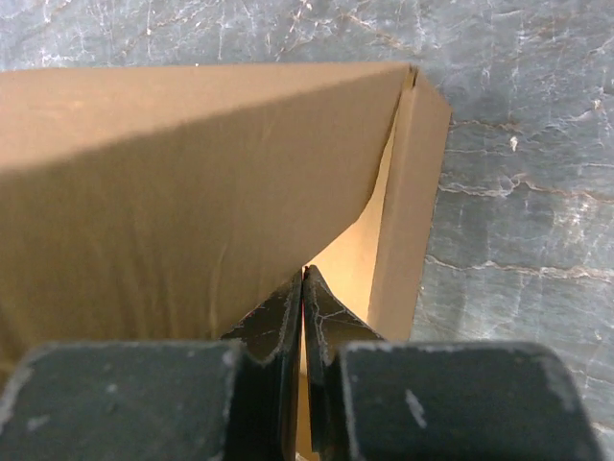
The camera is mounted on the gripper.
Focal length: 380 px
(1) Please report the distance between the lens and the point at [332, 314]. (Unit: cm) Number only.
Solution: 9.4
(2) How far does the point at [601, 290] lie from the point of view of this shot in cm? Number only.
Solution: 16.4
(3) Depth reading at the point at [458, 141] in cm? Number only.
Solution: 18.6
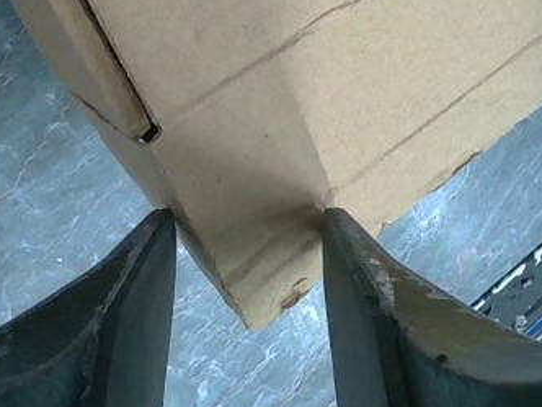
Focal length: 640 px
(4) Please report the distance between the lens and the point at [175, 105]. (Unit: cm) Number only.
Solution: 11.3
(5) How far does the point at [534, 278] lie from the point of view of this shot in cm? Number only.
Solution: 38.1
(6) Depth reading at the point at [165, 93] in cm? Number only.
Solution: 11.1
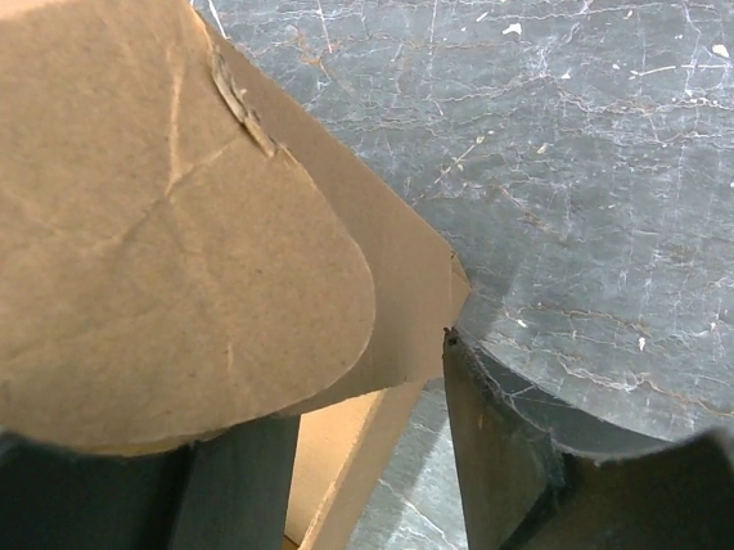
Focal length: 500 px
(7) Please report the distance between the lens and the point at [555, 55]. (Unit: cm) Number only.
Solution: 29.0
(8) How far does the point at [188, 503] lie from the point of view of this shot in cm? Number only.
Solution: 5.8
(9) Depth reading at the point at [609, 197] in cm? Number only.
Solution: 26.6
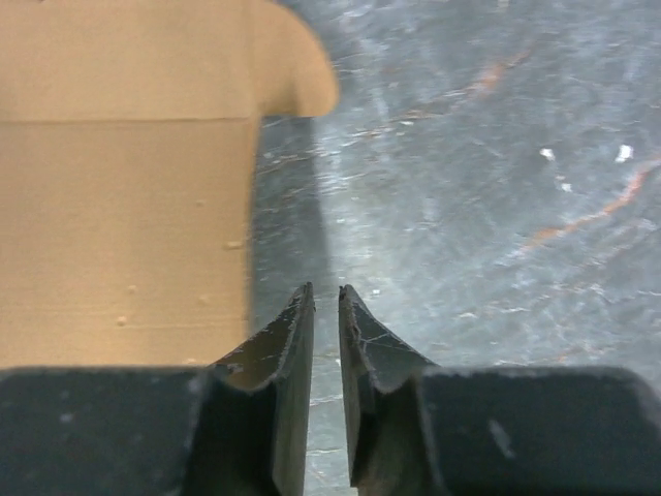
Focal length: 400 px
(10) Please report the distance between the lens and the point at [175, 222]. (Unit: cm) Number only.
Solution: 23.3
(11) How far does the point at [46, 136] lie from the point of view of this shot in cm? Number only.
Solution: 21.7
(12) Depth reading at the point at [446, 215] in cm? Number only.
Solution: 24.0
